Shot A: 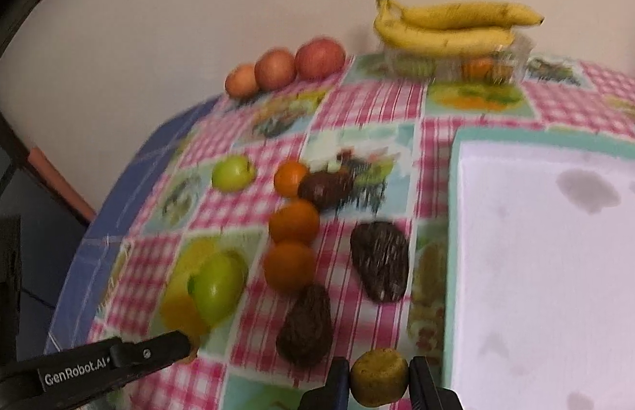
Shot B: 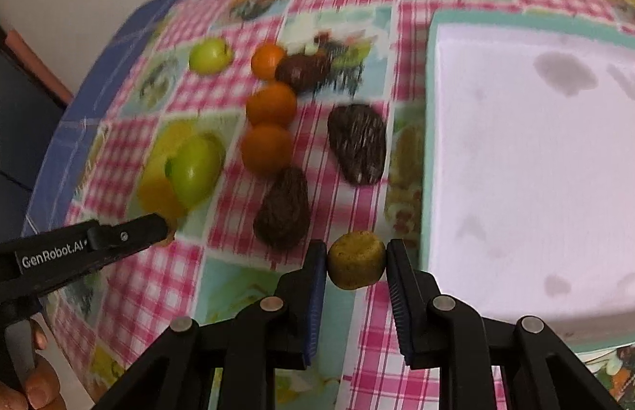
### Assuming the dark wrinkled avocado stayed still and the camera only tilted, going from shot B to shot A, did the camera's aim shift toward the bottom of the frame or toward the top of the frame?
Toward the top of the frame.

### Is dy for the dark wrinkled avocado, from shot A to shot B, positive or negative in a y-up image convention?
Positive.

